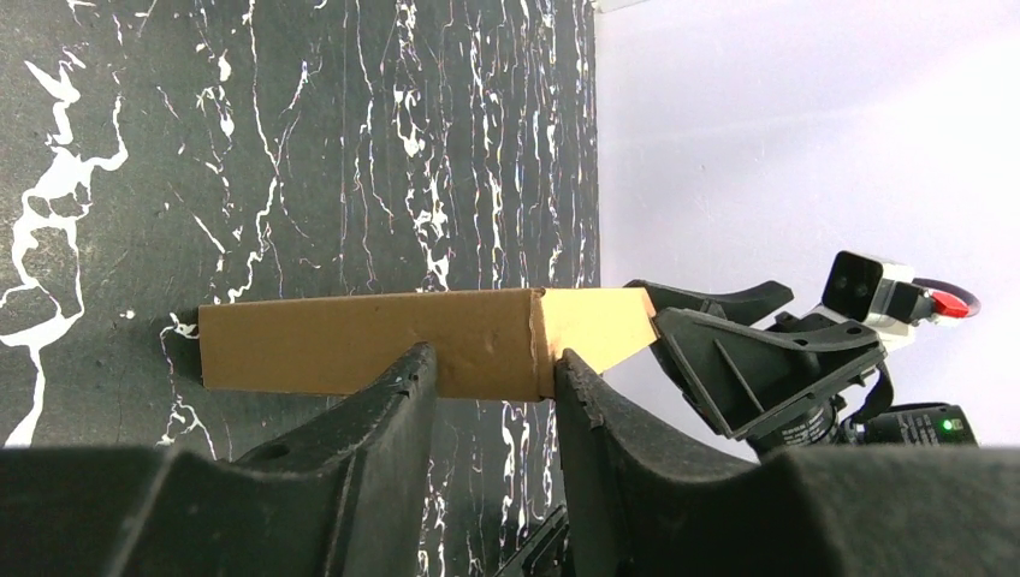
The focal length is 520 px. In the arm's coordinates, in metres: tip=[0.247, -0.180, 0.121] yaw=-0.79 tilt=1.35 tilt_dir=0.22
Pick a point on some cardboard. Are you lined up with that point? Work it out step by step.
Cardboard: at (309, 345)
Spot straight below the gripper: (492, 355)
Gap right in the image: about -0.005 m
Gap up in the image: about 0.002 m
Image right, in the arm's axes = (cos(yaw), sin(yaw)) = (cos(-0.79), sin(-0.79)) = (0.704, -0.710)
Image up, in the arm's axes = (-sin(yaw), cos(yaw)) = (0.710, 0.704)
Move = gap right * image right + gap up * image up = -0.005 * (0.704, -0.710) + 0.002 * (0.710, 0.704) = (-0.002, 0.005) m
Goal = tip + move = (0.247, -0.180) + (-0.002, 0.005) = (0.245, -0.175) m
Distance to move = sqrt((-0.002)^2 + 0.005^2) = 0.005 m
Lined up (within 0.02 m)? 0.005 < 0.02, so yes
